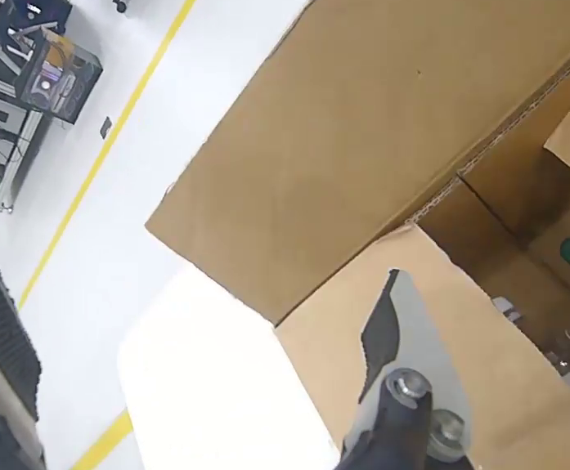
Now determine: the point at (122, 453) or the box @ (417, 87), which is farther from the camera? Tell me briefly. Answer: the point at (122, 453)
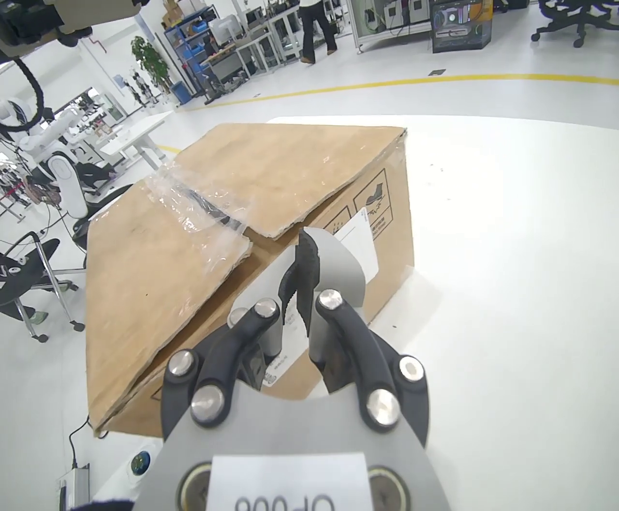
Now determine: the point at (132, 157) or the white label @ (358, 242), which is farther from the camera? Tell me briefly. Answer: the point at (132, 157)
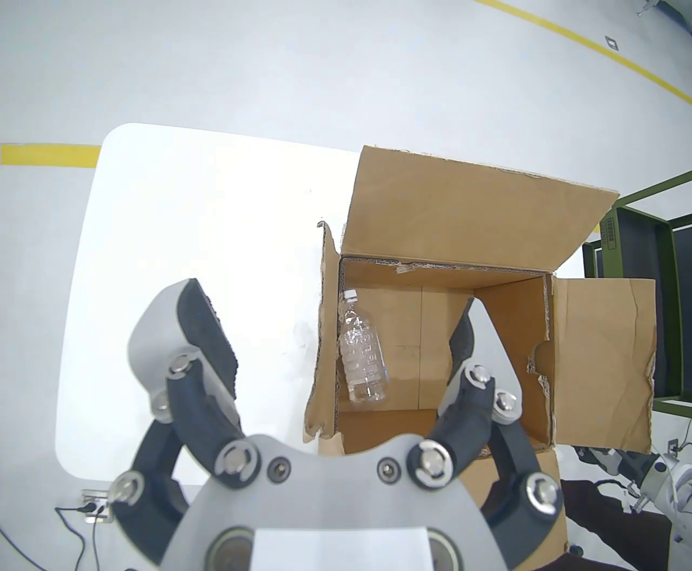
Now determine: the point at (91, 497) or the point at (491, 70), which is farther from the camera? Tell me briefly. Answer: the point at (491, 70)
